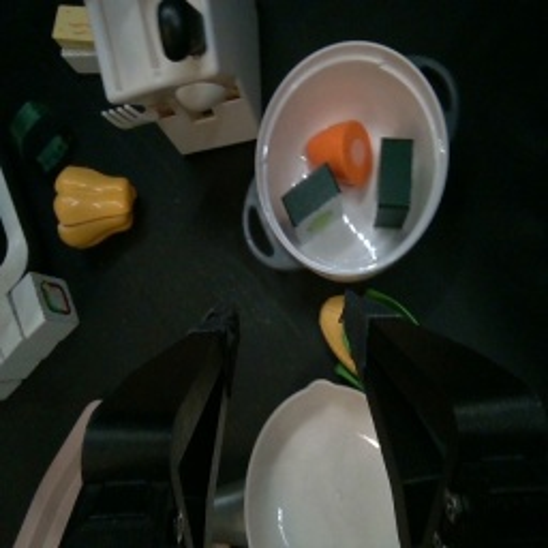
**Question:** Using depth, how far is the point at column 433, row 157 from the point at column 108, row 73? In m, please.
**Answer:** 0.196 m

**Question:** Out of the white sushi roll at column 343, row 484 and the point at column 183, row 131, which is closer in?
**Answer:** the white sushi roll at column 343, row 484

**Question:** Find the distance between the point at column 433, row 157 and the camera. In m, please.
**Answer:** 0.203 m

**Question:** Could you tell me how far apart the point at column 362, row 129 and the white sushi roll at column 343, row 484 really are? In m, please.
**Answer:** 0.189 m

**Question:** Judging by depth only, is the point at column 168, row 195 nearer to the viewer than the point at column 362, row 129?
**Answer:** no

